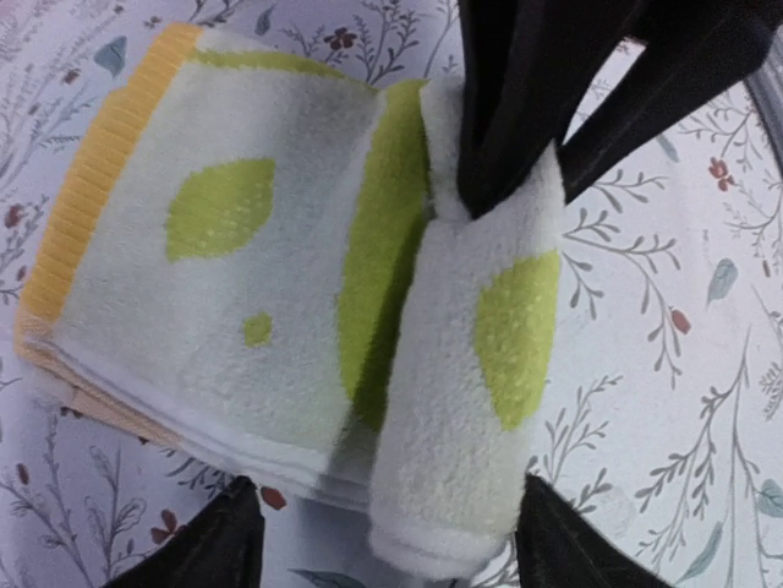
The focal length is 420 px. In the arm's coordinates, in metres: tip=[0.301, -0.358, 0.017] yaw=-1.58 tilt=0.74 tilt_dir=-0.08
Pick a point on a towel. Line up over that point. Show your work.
Towel: pixel (251, 208)
Going straight down, the gripper lands at: (389, 499)
Offset right in the picture ≈ -0.042 m
Offset up in the picture ≈ 0.082 m
Picture right, in the arm's axes = (cos(yaw), sin(yaw)) = (cos(-1.58), sin(-1.58)) = (-0.009, -1.000)
Picture up, in the arm's axes = (-sin(yaw), cos(yaw)) = (1.000, -0.009)
Move = offset right × picture right + offset up × picture up = -0.042 × (-0.009, -1.000) + 0.082 × (1.000, -0.009) = (0.082, 0.041) m
New position = tip + move = (0.301, -0.358) + (0.082, 0.041) = (0.383, -0.317) m
Distance to move = √(0.082² + 0.041²) = 0.092 m
Lined up before the move (within 0.02 m)? 0.092 ≥ 0.02, so no
